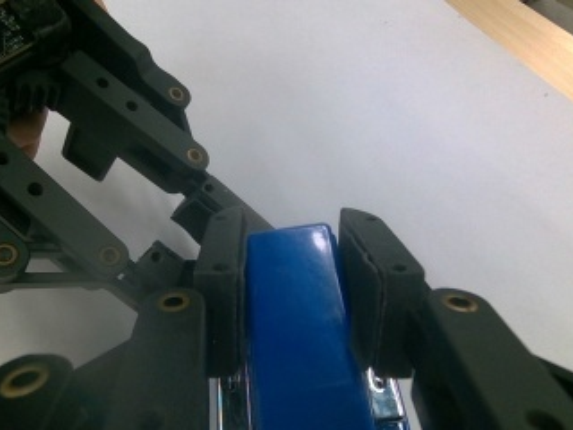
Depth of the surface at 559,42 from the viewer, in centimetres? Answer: Roughly 31.7 cm from the viewpoint.
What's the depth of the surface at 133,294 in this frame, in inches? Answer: Close to 3.9 in.
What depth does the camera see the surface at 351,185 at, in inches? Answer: That's 7.5 in.
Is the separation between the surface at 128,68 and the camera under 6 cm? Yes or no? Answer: no
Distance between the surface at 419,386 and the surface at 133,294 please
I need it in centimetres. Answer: ~7.1 cm
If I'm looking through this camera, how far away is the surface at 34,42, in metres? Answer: Maybe 0.097 m.
